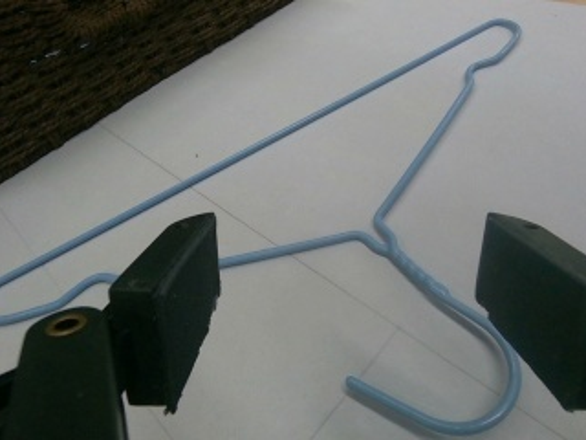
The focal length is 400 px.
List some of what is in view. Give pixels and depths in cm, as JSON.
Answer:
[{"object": "hook", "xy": [515, 378], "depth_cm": 14.1}]

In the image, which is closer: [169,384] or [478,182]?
[169,384]

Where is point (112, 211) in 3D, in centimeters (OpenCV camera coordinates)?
(-11.3, -0.5, 25.4)

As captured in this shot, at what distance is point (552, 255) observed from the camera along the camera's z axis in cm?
7.5

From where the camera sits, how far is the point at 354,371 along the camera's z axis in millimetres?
159

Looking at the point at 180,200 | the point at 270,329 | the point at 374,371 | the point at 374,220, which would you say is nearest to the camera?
the point at 374,371

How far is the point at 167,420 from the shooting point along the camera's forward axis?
164mm

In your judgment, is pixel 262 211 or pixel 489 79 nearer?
pixel 262 211

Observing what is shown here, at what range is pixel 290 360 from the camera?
168 millimetres

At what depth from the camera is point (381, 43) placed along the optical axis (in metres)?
0.31

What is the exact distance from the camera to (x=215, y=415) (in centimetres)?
16.1

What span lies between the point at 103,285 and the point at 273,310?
9.8 centimetres

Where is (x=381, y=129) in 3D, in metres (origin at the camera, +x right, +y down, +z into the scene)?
(0.056, -0.057, 0.249)

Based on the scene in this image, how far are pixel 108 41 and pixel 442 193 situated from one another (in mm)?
269

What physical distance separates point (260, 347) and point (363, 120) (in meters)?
0.16

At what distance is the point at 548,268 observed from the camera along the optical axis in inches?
2.90

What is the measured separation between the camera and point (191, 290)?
8.2 centimetres

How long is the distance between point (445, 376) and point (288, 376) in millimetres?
62
